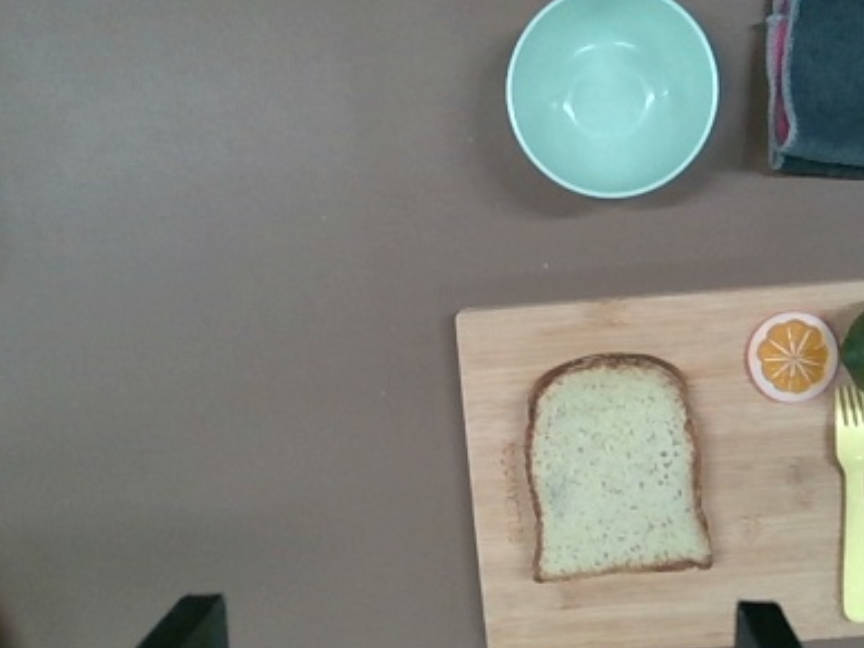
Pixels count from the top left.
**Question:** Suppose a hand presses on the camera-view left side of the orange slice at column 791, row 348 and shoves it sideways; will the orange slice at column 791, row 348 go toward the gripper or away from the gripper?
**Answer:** away from the gripper

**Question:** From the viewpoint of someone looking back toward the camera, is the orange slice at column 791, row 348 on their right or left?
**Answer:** left

